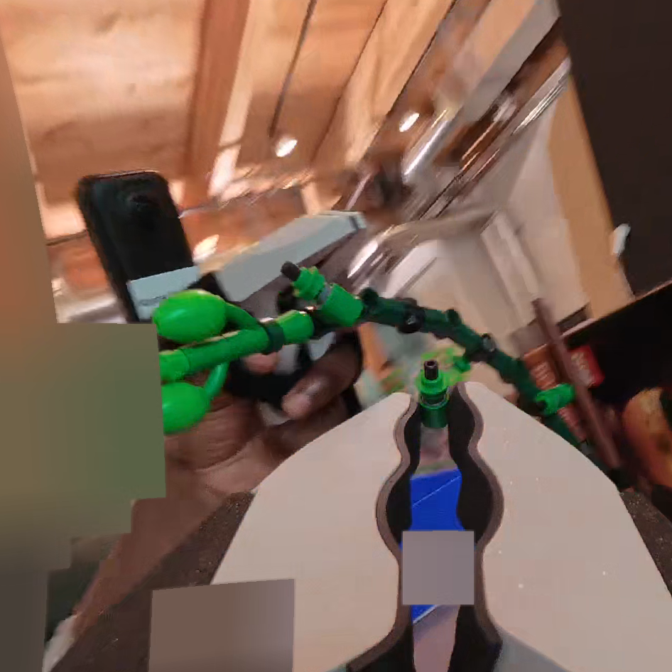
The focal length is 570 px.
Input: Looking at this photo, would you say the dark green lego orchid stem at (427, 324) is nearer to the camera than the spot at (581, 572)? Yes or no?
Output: no
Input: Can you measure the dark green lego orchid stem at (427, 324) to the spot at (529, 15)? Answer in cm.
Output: 402.2 cm or so.
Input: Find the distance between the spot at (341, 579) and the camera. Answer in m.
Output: About 0.075 m from the camera.
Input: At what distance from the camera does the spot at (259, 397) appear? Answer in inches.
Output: About 10.2 in from the camera.
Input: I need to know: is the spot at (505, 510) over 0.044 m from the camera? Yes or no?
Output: yes
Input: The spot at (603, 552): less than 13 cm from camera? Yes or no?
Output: yes
